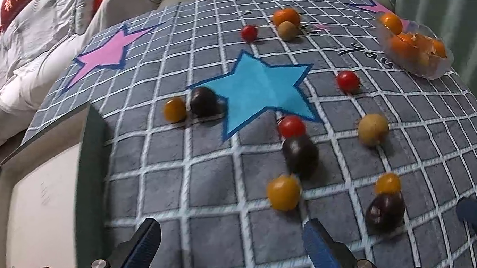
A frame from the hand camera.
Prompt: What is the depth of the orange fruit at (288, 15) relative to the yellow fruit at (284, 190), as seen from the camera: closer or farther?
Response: farther

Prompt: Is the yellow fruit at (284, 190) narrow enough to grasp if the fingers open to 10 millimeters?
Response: no

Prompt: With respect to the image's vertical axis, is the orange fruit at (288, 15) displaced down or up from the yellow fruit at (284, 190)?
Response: up

